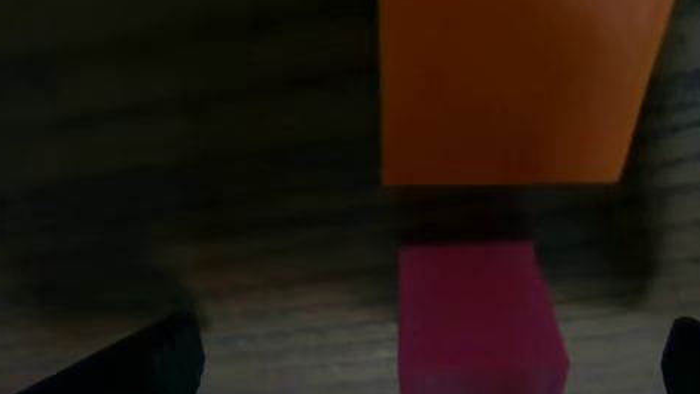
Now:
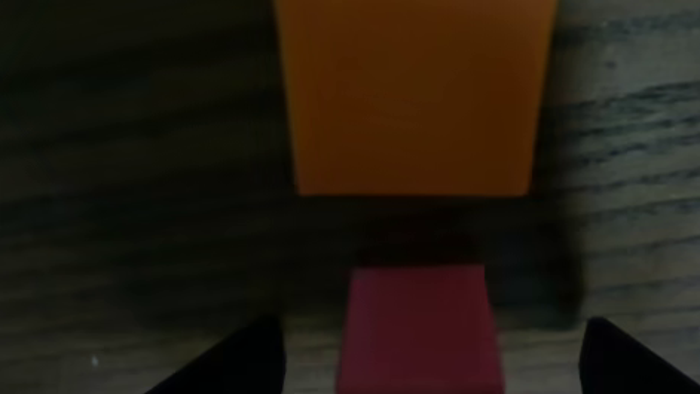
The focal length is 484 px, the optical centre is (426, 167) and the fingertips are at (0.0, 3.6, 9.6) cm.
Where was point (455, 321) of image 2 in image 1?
[514, 302]
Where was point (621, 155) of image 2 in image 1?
[682, 132]
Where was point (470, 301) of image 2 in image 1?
[525, 279]
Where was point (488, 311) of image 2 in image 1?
[545, 288]
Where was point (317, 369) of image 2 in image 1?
[357, 344]
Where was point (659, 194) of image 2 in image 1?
out of view
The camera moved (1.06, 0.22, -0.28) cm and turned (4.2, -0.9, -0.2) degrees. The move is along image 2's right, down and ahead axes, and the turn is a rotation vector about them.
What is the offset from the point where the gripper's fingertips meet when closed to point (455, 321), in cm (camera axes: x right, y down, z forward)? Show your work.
Same point in image 1: (514, 302)
Lens distortion: small
Without the rotation = (514, 302) rotated by (-4.2, 0.9, 0.2) degrees = (524, 342)
Disparity in x = 524 - 455 = 69 px
Pixels from centre = 524 - 426 = 98 px
Depth = (focal length * move right - pixels from centre * move ahead) / disparity = (484 * 1.06 - 98 * (-0.28)) / 69 = (513.04 - (-27.44)) / 69 = 540.48 / 69 = 7.8 cm
Right of the camera = (x - centre x) * depth / focal length = (455 - 426) * 7.8 / 484 = 0.5 cm
Down from the camera = (y - centre y) * depth / focal length = (321 - 167) * 7.8 / 484 = 2.5 cm
Offset = (right, down, depth) - fingertips = (0.5, 2.5, 7.8) - (0.0, 3.6, 9.6) = (0.5, -1.1, -1.8) cm
Would the fingertips close on that exact spot? maybe
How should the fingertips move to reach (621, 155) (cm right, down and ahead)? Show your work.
Same point in image 1: (682, 132)
Lens distortion: small
Without the rotation = (682, 132) rotated by (-4.2, 0.9, 0.2) degrees = (691, 168)
Disparity in x = 691 - 621 = 70 px
Pixels from centre = 691 - 426 = 265 px
Depth = (focal length * move right - pixels from centre * move ahead) / disparity = (484 * 1.06 - 265 * (-0.28)) / 70 = (513.04 - (-74.2)) / 70 = 587.24 / 70 = 8.4 cm
Right of the camera = (x - centre x) * depth / focal length = (621 - 426) * 8.4 / 484 = 3.4 cm
Down from the camera = (y - centre y) * depth / focal length = (155 - 167) * 8.4 / 484 = -0.2 cm
Offset = (right, down, depth) - fingertips = (3.4, -0.2, 8.4) - (0.0, 3.6, 9.6) = (3.4, -3.8, -1.2) cm
Would the fingertips close on that exact spot? no
